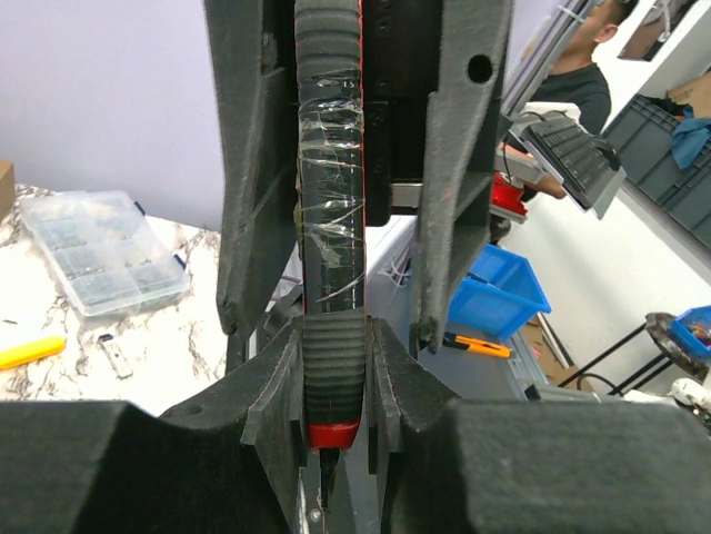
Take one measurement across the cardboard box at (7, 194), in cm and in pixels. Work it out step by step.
Actual span ≈ 6.9 cm
Edge pixels: (7, 161), (7, 214)
Apparent span = 214 − 161 = 53 px
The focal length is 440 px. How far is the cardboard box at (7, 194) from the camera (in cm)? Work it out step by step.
Depth = focal length × actual span / apparent span = 440 × 6.9 / 53 = 57.3 cm
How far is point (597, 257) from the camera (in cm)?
237.1
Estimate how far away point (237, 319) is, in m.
0.12
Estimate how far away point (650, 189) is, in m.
2.21
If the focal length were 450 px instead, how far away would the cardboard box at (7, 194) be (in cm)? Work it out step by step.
Depth = focal length × actual span / apparent span = 450 × 6.9 / 53 = 58.6 cm
